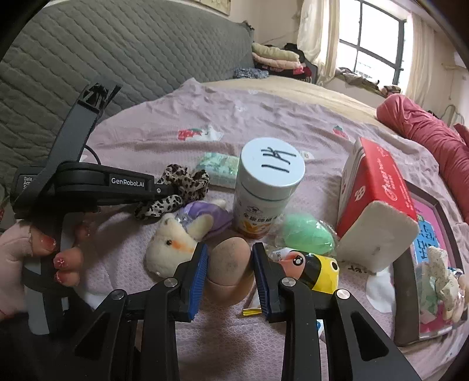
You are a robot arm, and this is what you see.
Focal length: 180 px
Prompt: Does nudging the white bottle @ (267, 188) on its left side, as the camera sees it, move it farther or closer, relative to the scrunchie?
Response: farther

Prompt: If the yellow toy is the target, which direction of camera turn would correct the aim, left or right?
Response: right

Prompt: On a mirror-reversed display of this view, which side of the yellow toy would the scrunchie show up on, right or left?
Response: right

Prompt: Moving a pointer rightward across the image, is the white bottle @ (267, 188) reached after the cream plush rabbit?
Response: yes

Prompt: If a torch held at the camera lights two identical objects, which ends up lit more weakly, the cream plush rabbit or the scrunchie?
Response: the scrunchie

